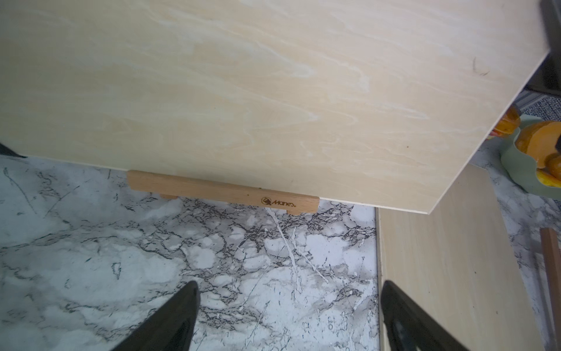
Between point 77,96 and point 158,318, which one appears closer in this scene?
point 158,318

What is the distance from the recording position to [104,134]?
0.548 ft

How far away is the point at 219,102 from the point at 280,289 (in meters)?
0.20

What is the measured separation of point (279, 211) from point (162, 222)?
0.14m

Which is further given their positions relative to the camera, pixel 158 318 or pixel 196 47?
pixel 196 47

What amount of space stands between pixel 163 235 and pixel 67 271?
0.08 metres

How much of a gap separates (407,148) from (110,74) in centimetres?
23.8

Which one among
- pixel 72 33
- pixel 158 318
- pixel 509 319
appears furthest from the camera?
pixel 509 319

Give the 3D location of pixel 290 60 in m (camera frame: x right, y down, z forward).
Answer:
(0.003, -0.077, 0.136)

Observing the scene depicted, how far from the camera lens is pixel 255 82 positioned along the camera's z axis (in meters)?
0.14

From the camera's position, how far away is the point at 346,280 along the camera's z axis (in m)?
0.26

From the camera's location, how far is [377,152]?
0.17 meters

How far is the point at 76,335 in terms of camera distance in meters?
0.17

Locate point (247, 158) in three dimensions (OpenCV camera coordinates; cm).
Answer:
(-3.6, -1.8, 18.2)

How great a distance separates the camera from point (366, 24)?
125 millimetres

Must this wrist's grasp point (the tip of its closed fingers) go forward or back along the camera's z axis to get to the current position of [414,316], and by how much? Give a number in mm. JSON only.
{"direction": "back", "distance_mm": 23}

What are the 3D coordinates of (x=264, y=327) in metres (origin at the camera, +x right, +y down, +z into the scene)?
(-0.025, 0.154, 0.217)

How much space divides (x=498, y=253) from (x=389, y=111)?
0.41 meters

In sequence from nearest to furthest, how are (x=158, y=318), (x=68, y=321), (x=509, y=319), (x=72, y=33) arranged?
(x=158, y=318), (x=72, y=33), (x=68, y=321), (x=509, y=319)

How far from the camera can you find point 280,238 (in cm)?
25.8

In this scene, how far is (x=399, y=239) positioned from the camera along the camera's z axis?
0.31m

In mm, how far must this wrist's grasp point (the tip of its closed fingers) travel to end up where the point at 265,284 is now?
156

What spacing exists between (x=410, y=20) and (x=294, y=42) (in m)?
0.07

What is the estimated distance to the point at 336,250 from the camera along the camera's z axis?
27.5cm

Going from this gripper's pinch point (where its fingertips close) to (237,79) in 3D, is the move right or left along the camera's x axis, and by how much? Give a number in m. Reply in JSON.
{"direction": "left", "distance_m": 0.036}

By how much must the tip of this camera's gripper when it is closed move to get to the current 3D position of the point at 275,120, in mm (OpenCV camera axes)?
(-9, -95, 63)

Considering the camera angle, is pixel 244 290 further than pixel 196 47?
Yes
